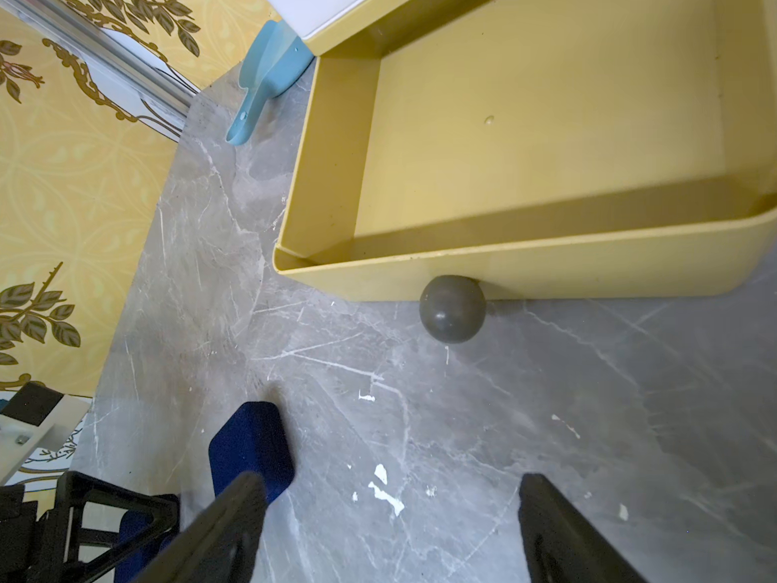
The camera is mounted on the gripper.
Moving straight along its axis, the tool tip reaches the level of the dark grey knob after 0.060 m.
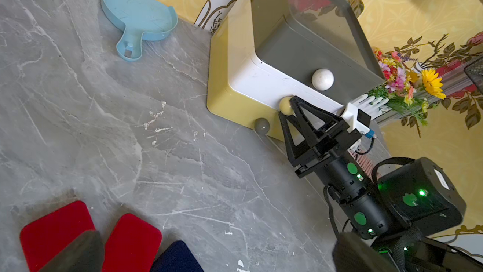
Moving straight along its axis, the tool tip reaches the level of the white knob seen at 323,77 after 0.262 m.
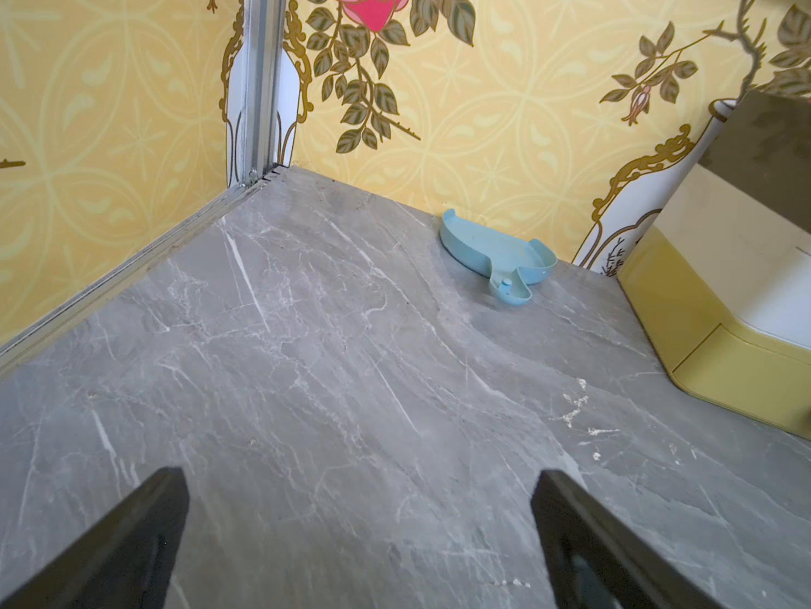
Moving straight along its axis, the tool tip reaches the level of the pulled-out olive-yellow drawer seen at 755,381 after 0.168 m.
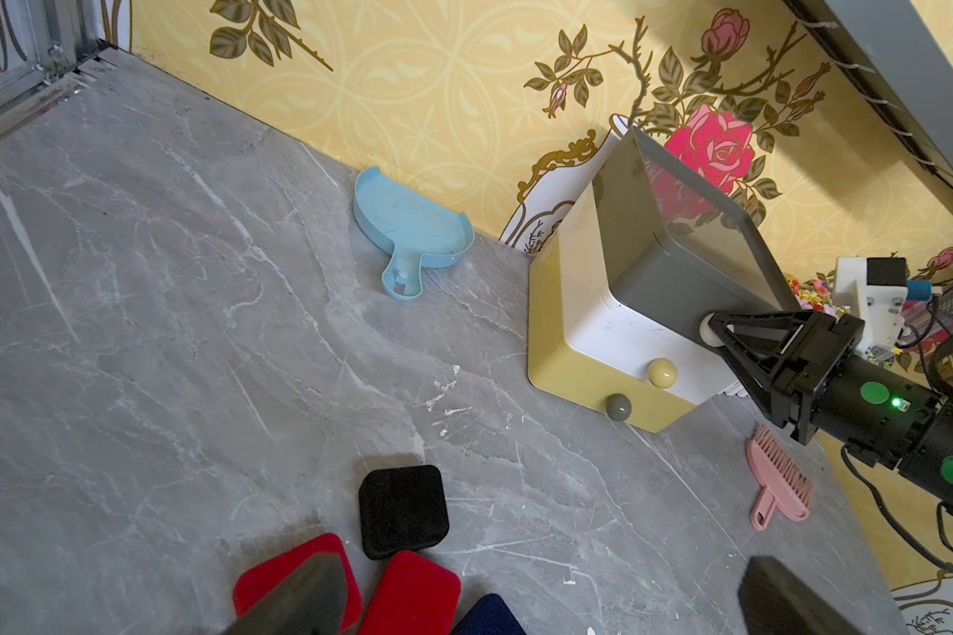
Moving straight along its axis, the tool tip reaches the level of the close black velvet rounded-square box seen at 403,504 after 0.161 m.
